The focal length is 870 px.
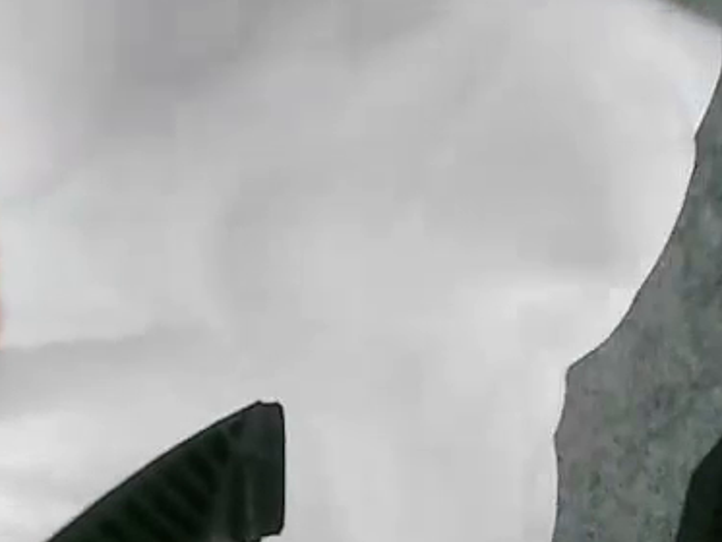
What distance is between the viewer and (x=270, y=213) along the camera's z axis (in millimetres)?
185

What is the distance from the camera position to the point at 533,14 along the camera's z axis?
0.553 ft

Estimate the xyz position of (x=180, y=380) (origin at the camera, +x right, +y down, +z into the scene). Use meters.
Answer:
(-0.041, 0.025, 0.196)

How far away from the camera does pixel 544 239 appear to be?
17.7 cm

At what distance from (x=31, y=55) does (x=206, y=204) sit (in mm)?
46

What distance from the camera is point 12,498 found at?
200 mm

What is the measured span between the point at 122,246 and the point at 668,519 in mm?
167

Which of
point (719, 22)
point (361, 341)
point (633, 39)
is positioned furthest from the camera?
point (719, 22)

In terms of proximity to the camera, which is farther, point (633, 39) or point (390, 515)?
point (390, 515)

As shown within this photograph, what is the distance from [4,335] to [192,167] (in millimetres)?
61

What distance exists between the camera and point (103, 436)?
19.8 centimetres

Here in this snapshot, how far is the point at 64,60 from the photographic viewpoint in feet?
0.593

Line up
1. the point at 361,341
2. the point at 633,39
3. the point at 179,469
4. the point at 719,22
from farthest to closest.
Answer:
the point at 719,22
the point at 361,341
the point at 633,39
the point at 179,469

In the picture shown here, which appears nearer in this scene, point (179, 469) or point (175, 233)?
point (179, 469)

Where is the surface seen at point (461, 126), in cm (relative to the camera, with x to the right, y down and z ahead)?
(2.0, -2.9, 17.7)

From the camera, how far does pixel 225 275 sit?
0.621 ft

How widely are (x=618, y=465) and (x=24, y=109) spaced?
0.180m

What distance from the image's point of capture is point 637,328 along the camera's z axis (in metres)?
0.240

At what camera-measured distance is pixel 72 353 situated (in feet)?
0.649

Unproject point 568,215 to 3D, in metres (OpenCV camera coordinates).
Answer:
(0.041, -0.011, 0.175)

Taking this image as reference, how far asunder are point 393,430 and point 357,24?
0.287ft

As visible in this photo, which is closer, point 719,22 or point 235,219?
point 235,219

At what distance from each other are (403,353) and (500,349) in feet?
0.069
